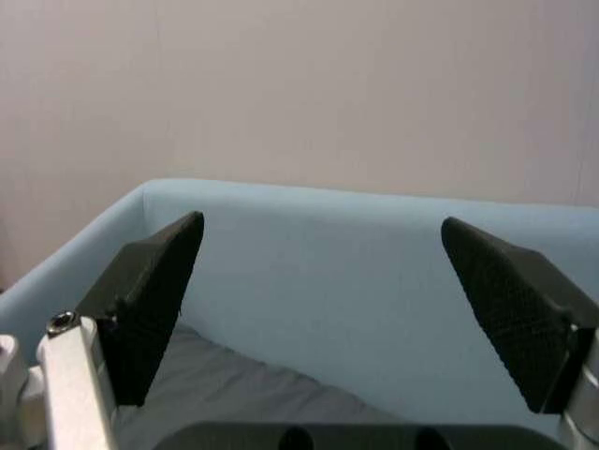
Is the surface at (213, 401) less than 47 centimeters out from the lens? Answer yes or no.

No.

Is the separation between the surface at (371, 280) and the camera under 120 centimeters? Answer yes or no.

Yes.

Please tell me the depth of the surface at (258, 364) as seen from the camera. In centimetres, please. Round it. Digits only.

89

What distance is the surface at (179, 52) from the camera at in centimetres? Round it. Digits only.

95

Tell me the distance from the viewpoint to the surface at (222, 327). In centimetres, please. Round it. Digits only.

98

What's the depth of the surface at (205, 180) in this frame in centimetres? Round it. Digits only.

94

